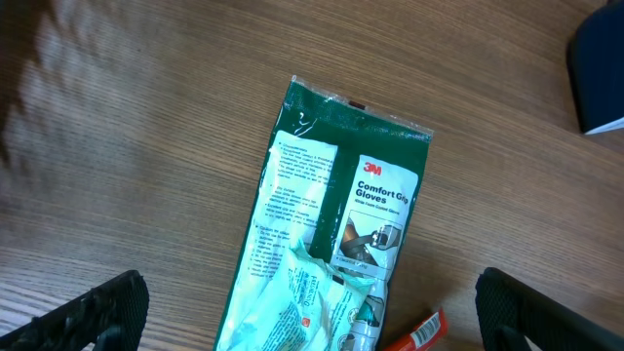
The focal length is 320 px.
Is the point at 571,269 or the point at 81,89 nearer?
the point at 81,89

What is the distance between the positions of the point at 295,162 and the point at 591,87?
0.998 ft

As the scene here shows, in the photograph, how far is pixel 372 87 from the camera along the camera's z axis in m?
0.287

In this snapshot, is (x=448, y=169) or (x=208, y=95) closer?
(x=208, y=95)

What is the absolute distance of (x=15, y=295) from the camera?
22.2cm

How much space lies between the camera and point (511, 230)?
30.4 centimetres

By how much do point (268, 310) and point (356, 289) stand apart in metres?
0.066

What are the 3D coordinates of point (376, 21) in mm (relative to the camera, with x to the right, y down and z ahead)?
(59, -144, 293)

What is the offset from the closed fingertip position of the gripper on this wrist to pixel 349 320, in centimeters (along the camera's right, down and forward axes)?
(2.7, 6.8, 12.8)

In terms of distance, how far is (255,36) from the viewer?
0.269 meters

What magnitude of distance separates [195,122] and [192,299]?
0.139 m

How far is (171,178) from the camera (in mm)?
247

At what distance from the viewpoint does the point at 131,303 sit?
8.6cm

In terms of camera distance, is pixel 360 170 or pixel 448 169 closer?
pixel 360 170

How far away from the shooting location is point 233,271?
0.251 metres

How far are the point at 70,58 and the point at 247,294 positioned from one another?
22.5 centimetres

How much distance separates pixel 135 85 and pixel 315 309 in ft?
0.712

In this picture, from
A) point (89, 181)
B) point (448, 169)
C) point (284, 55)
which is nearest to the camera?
point (89, 181)

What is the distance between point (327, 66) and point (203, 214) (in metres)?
0.164

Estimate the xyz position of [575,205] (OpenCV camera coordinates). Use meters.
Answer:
(0.268, 0.030, 0.320)

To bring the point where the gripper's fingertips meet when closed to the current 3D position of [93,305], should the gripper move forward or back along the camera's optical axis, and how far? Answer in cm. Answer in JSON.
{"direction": "back", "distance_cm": 2.4}

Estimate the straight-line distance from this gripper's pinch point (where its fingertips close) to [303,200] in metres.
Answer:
0.157

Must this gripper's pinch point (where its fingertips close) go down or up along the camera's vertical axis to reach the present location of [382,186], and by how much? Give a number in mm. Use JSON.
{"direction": "up", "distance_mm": 25}

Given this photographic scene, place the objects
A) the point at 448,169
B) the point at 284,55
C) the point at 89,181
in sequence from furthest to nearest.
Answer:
the point at 448,169 → the point at 284,55 → the point at 89,181

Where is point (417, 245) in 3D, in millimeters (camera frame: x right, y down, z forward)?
(94, 62, 284)

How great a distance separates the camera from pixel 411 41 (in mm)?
299

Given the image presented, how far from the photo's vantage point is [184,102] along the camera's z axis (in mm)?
253
